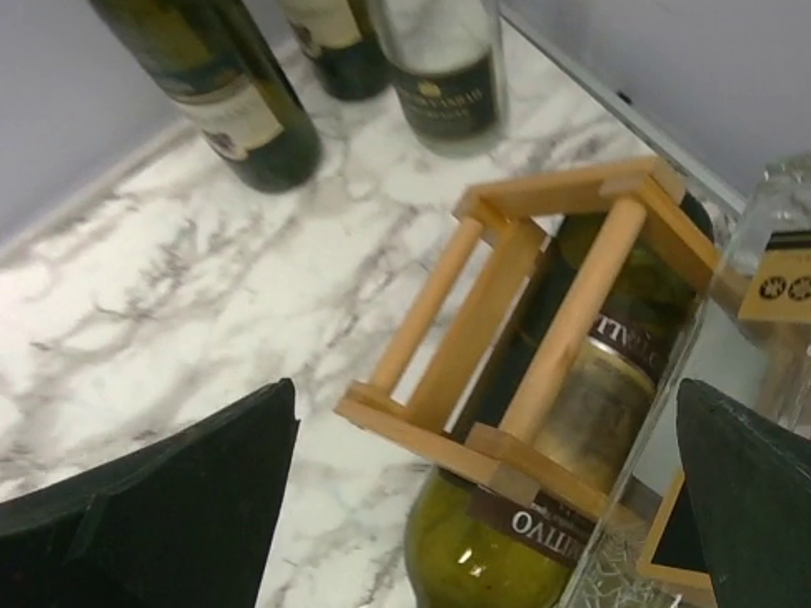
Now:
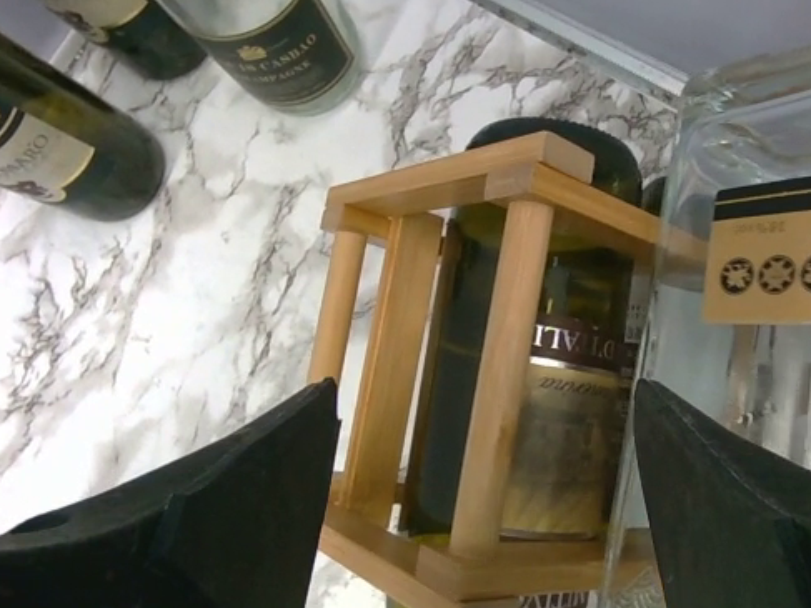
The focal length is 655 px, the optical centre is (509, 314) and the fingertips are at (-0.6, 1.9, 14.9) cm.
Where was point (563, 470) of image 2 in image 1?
[592, 436]
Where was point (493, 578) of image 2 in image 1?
[528, 457]
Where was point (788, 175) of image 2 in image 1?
out of view
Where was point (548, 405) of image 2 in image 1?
[595, 380]
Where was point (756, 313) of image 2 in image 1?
[781, 313]
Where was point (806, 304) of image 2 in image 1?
out of view
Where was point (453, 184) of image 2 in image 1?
[571, 190]
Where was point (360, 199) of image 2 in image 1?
[492, 193]
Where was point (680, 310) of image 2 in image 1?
[719, 326]
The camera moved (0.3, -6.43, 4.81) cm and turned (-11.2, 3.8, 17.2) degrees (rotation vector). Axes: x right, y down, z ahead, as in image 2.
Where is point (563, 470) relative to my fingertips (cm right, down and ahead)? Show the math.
Same point in image 1: (592, 436)
Lens distortion: small
Without the rotation = (592, 436) rotated by (11.2, -3.8, -17.2) degrees = (561, 285)
Parallax in y = 285 - 470 = -185 px
Pixels from centre = 285 - 314 = -29 px
Depth = (focal length · move down - pixels from centre · move ahead) / parallax = (655 · (-6.43) - (-29) · 4.81) / (-185) = (-4211.65 - (-139.49)) / (-185) = -4072.16 / (-185) = 22.0 cm
Right of the camera = (x - centre x) · depth / focal length = (563 - 509) · 22.0 / 655 = 1.8 cm
Down from the camera = (y - centre y) · depth / focal length = (470 - 314) · 22.0 / 655 = 5.2 cm
Offset = (right, down, depth) - fingertips = (1.8, 5.2, 22.0) - (-0.6, 1.9, 14.9) = (2.4, 3.3, 7.1) cm
Between the fingers? no
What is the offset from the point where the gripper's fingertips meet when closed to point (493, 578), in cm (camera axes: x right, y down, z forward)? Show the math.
Same point in image 1: (528, 457)
Lens distortion: small
Without the rotation = (528, 457) rotated by (11.2, -3.8, -17.2) degrees = (507, 323)
Parallax in y = 323 - 578 = -255 px
Pixels from centre = 323 - 314 = 9 px
Depth = (focal length · move down - pixels from centre · move ahead) / parallax = (655 · (-6.43) - 9 · 4.81) / (-255) = (-4211.65 - 43.29) / (-255) = -4254.94 / (-255) = 16.7 cm
Right of the camera = (x - centre x) · depth / focal length = (493 - 509) · 16.7 / 655 = -0.4 cm
Down from the camera = (y - centre y) · depth / focal length = (578 - 314) · 16.7 / 655 = 6.7 cm
Offset = (right, down, depth) - fingertips = (-0.4, 6.7, 16.7) - (-0.6, 1.9, 14.9) = (0.2, 4.8, 1.8) cm
Between the fingers? no
